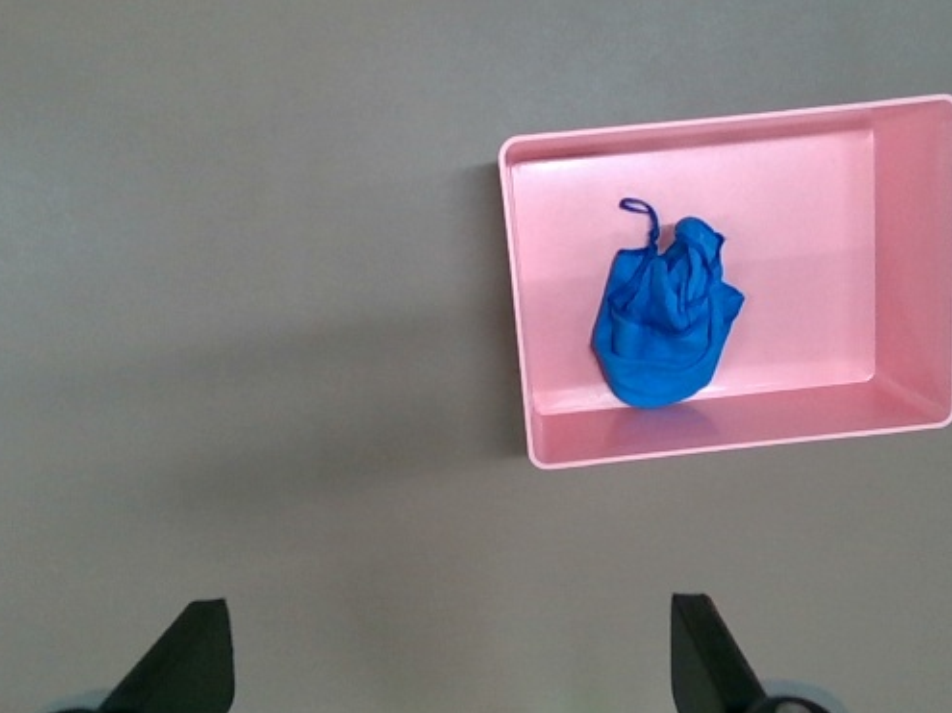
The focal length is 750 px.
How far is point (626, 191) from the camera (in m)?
0.609
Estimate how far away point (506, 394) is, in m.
0.641
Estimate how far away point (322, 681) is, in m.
0.696
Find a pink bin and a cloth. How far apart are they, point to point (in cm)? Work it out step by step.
Pink bin: pixel (831, 200), depth ≈ 61.1 cm
Cloth: pixel (670, 308), depth ≈ 60.7 cm
Offset across the image ≈ 16.2 cm
Depth offset = 61.1 − 60.7 = 0.4 cm
Total distance = √(offset across the image² + depth offset²) = √(16.2² + 0.4²) = 16.2 cm
